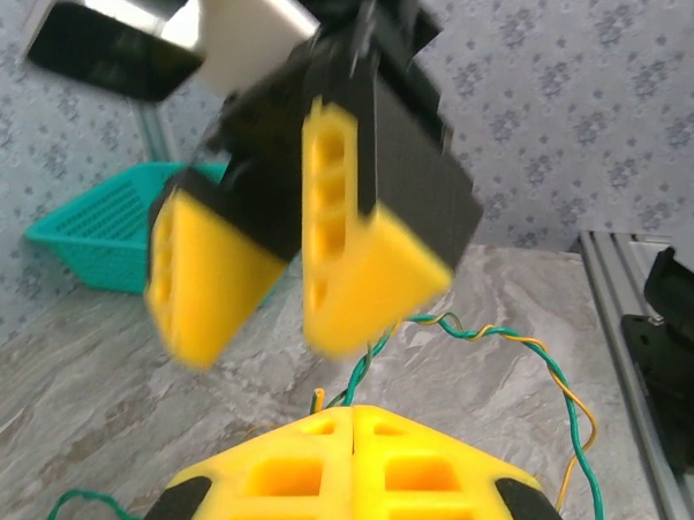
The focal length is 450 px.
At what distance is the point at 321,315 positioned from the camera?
0.11 meters

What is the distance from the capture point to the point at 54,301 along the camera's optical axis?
627mm

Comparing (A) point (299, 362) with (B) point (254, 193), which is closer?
(B) point (254, 193)

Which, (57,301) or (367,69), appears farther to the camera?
(57,301)

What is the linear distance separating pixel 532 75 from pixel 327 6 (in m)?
0.52

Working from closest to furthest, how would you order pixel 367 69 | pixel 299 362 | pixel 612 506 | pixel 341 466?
pixel 341 466 < pixel 367 69 < pixel 612 506 < pixel 299 362

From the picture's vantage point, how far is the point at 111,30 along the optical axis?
0.411 ft

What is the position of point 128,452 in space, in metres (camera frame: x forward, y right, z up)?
(0.418, -0.204, -0.180)

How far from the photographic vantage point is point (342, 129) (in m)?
0.12

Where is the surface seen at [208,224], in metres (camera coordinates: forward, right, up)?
(0.176, -0.054, 0.014)

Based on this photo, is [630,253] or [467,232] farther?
[630,253]

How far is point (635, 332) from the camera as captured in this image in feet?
1.63

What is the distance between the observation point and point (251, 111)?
0.15 metres

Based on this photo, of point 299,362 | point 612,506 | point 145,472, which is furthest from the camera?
point 299,362

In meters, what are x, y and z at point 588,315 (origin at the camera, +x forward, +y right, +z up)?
(0.543, 0.291, -0.067)

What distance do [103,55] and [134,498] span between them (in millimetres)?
377

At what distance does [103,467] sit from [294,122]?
0.40 m

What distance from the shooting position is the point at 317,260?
0.12 metres

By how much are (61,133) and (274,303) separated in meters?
0.39

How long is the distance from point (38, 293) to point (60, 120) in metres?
0.25

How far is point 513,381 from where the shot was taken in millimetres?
464

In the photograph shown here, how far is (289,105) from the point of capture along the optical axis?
15.0cm

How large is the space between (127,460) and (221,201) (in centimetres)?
34.4
